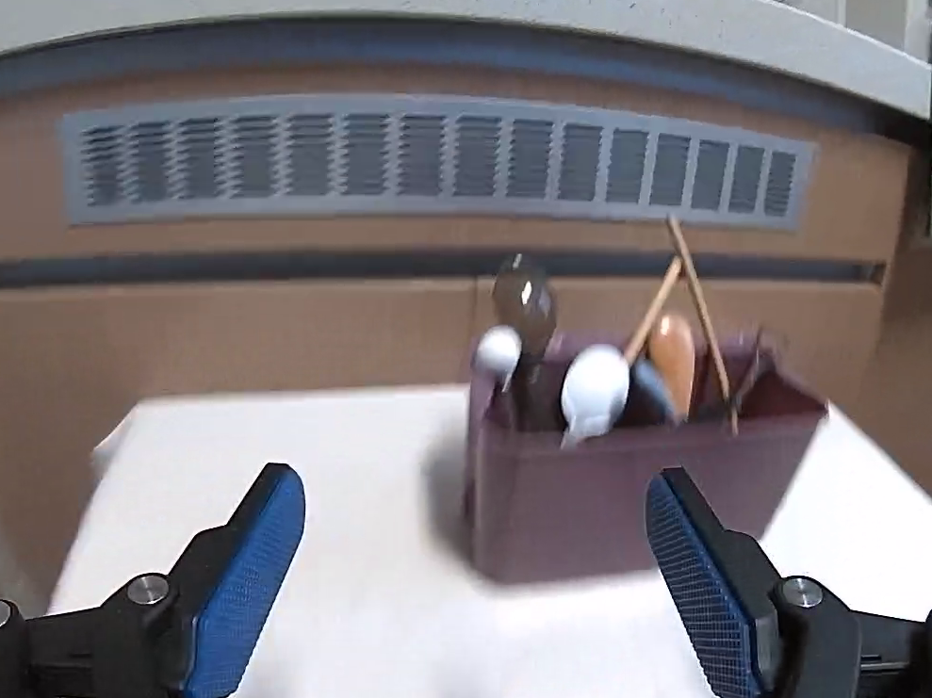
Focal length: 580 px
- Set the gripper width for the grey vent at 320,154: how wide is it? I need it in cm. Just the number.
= 7.9
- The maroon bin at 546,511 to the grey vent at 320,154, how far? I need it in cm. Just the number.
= 26.3
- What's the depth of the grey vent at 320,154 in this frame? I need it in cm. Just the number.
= 36.7
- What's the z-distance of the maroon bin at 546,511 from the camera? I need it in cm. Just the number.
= 25.6
